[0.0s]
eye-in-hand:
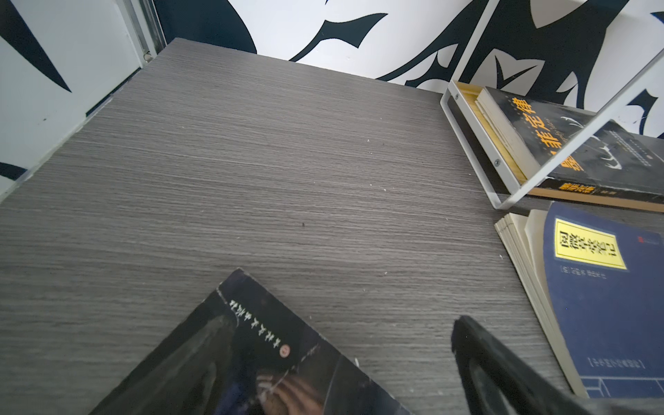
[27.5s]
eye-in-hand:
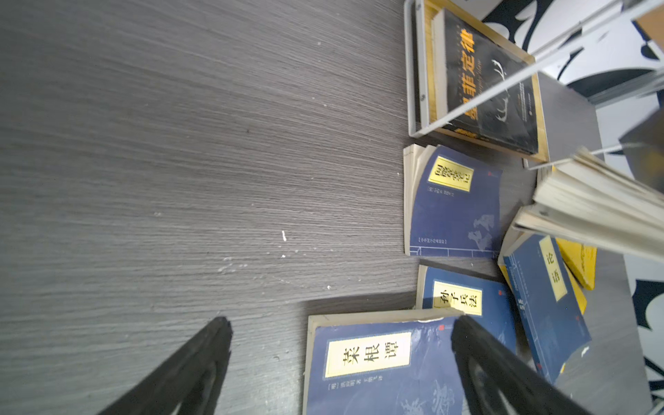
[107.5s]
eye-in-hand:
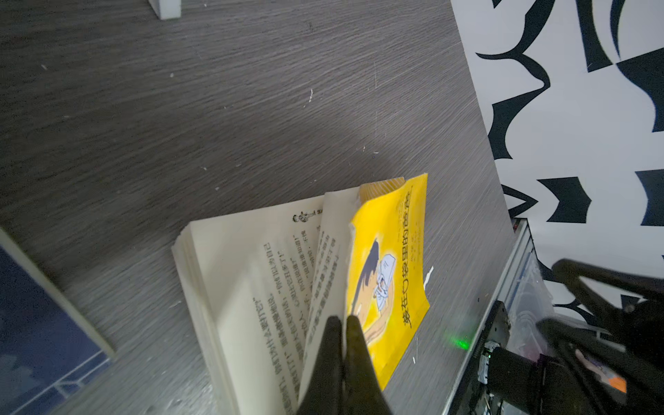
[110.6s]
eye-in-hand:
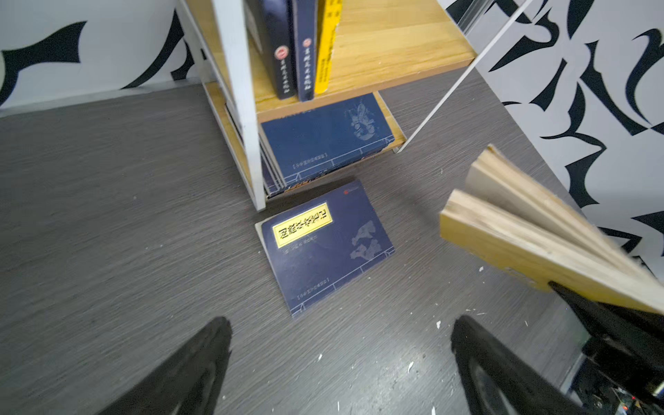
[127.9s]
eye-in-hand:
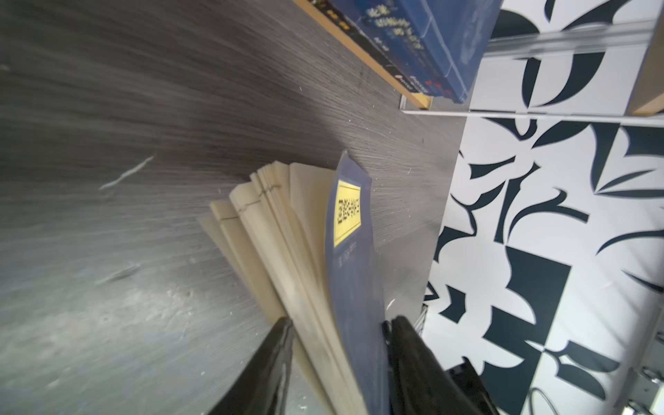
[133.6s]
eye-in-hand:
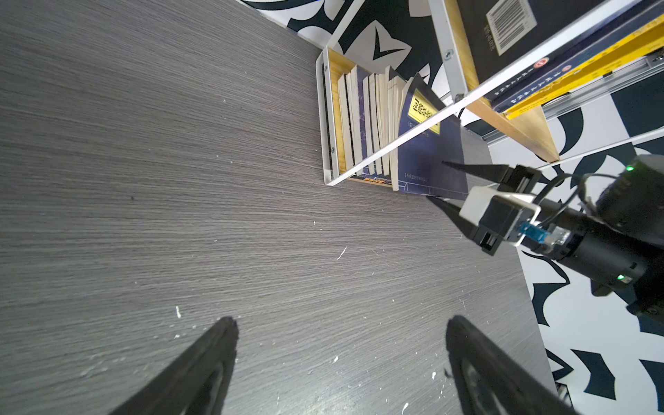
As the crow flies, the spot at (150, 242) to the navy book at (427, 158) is 0.327 metres.
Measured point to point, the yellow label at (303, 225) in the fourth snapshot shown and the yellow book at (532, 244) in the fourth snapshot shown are 0.258 metres apart.
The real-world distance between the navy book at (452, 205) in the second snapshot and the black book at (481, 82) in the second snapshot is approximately 0.164 metres.
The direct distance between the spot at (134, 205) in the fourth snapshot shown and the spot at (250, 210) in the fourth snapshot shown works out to 0.144 metres.
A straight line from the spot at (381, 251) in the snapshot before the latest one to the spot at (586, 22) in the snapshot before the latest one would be 0.644 metres long.
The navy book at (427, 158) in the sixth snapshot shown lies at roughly 0.327 metres from the camera.
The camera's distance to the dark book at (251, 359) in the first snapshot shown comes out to 0.118 metres.
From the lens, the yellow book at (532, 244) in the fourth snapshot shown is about 0.183 metres away.
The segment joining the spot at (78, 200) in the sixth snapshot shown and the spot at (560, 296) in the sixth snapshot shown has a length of 1.016 metres.
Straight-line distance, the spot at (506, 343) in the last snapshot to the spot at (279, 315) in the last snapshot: 0.544 metres.
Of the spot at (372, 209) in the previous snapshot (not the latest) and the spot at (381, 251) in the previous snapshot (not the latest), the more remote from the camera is the spot at (381, 251) in the previous snapshot (not the latest).
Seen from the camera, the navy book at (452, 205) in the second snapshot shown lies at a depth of 0.314 metres.
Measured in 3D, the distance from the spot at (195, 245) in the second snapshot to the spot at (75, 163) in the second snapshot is 0.096 metres.
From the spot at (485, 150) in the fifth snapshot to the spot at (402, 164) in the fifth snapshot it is 0.440 metres.
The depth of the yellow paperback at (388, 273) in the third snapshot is 0.170 metres.
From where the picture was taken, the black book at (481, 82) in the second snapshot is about 0.320 metres away.
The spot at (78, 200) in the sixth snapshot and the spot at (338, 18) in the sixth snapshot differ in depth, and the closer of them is the spot at (78, 200) in the sixth snapshot.
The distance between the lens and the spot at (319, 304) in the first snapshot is 0.158 metres.
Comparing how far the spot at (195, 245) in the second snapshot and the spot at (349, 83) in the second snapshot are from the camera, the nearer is the spot at (195, 245) in the second snapshot.
